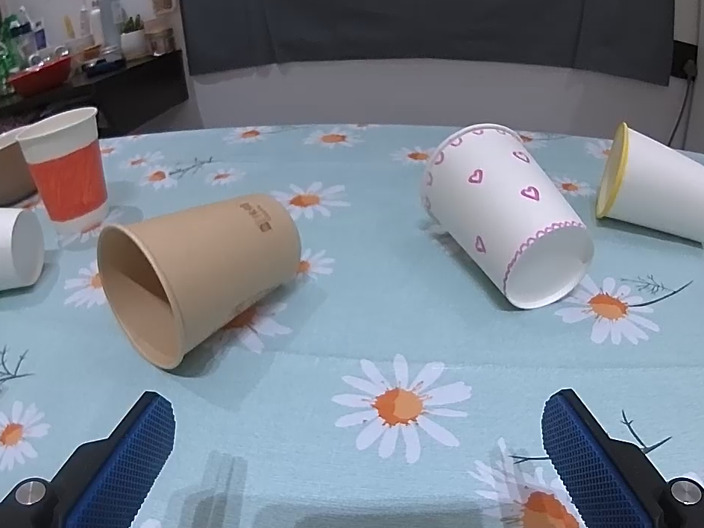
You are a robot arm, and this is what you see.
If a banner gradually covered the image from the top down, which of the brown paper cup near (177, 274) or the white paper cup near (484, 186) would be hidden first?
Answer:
the white paper cup
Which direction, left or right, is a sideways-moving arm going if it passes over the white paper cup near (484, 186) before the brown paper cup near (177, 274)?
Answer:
left
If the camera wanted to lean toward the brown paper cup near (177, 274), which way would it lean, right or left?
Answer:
left
